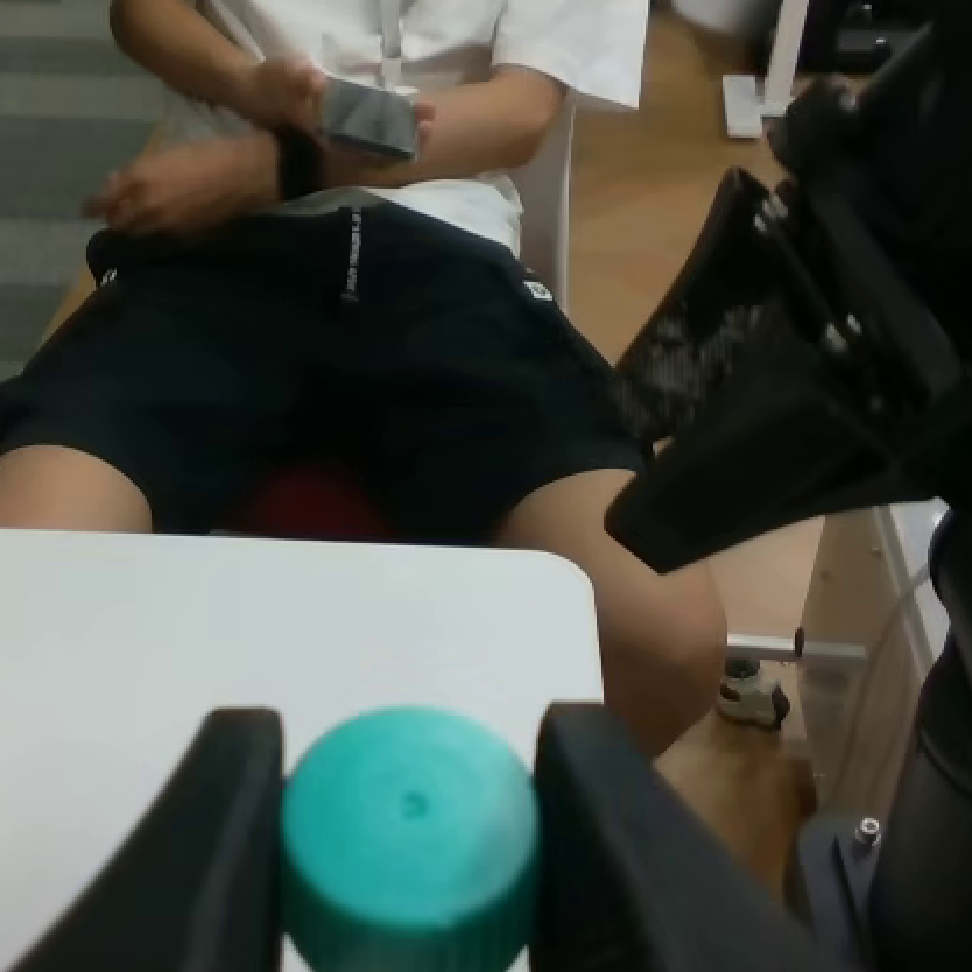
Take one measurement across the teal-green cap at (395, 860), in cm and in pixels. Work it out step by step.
Real span ≈ 1.9 cm
Edge pixels: (283, 860), (537, 860)
Span in the image = 537 − 283 = 254 px
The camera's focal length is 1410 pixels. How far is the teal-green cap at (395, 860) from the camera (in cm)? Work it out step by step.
Distance = focal length × real span / span in the image = 1410 × 1.9 / 254 = 10.5 cm
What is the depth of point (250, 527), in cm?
112.9
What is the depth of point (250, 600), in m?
0.666
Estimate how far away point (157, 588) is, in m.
0.675
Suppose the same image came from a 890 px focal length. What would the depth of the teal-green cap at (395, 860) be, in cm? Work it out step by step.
Distance = focal length × real span / span in the image = 890 × 1.9 / 254 = 6.7 cm
